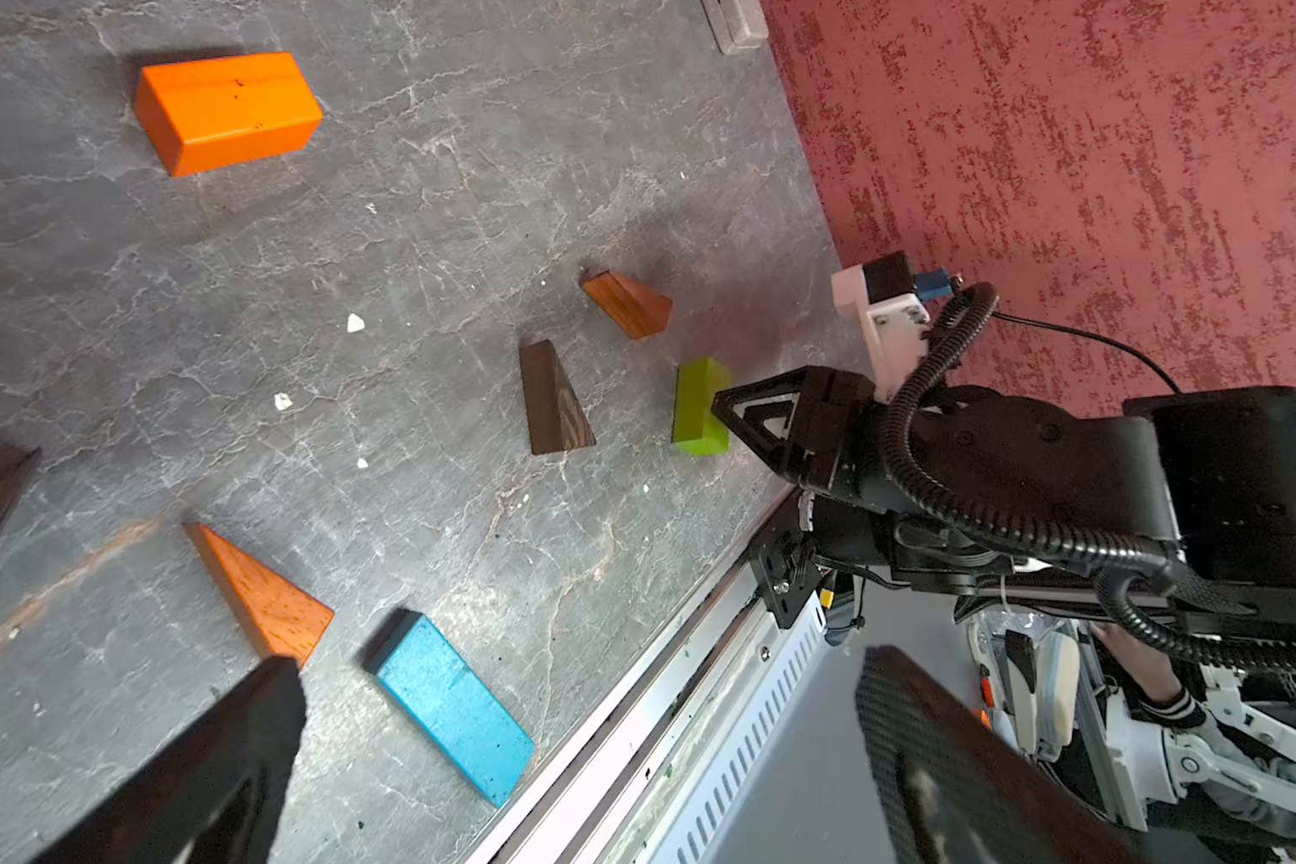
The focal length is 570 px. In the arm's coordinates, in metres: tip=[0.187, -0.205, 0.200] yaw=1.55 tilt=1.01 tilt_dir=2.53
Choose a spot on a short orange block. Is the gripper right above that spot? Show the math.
Short orange block: pixel (228, 110)
Where the gripper would land: (290, 611)
Offset right in the image ≈ -0.051 m
Offset up in the image ≈ 0.178 m
Image right, in the arm's axes = (cos(yaw), sin(yaw)) = (cos(1.55), sin(1.55)) = (0.021, 1.000)
Image up, in the arm's axes = (-sin(yaw), cos(yaw)) = (-1.000, 0.021)
Move = offset right × image right + offset up × image up = -0.051 × (0.021, 1.000) + 0.178 × (-1.000, 0.021) = (-0.179, -0.047) m
New position = tip + move = (0.187, -0.205) + (-0.179, -0.047) = (0.008, -0.252) m
Length of the move = √((-0.179)² + (-0.047)²) = 0.185 m
Lined up (within 0.02 m)? 0.185 ≥ 0.02, so no
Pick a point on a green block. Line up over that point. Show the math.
Green block: pixel (704, 375)
Where the gripper would land: (290, 611)
Offset right in the image ≈ 0.266 m
Offset up in the image ≈ 0.137 m
Image right, in the arm's axes = (cos(yaw), sin(yaw)) = (cos(1.55), sin(1.55)) = (0.021, 1.000)
Image up, in the arm's axes = (-sin(yaw), cos(yaw)) = (-1.000, 0.021)
Move = offset right × image right + offset up × image up = 0.266 × (0.021, 1.000) + 0.137 × (-1.000, 0.021) = (-0.131, 0.269) m
New position = tip + move = (0.187, -0.205) + (-0.131, 0.269) = (0.056, 0.064) m
Length of the move = √((-0.131)² + 0.269²) = 0.299 m
Lined up before moving (within 0.02 m)? 0.299 ≥ 0.02, so no
